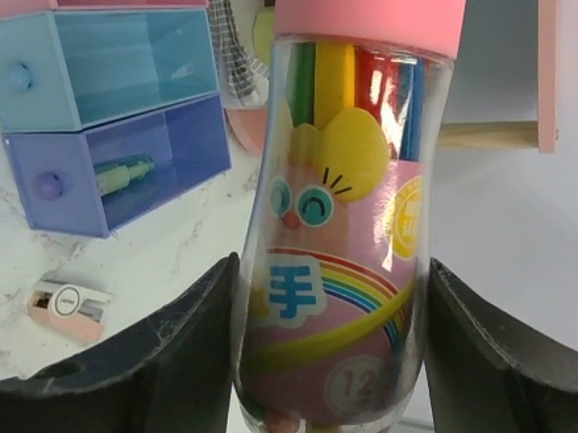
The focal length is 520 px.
Between the purple-blue bin at (182, 137) and the light-blue plastic bin at (65, 71), the one that comes first in depth is the light-blue plastic bin.
At its longest, the purple-blue bin at (182, 137) measures roughly 17.9 cm.
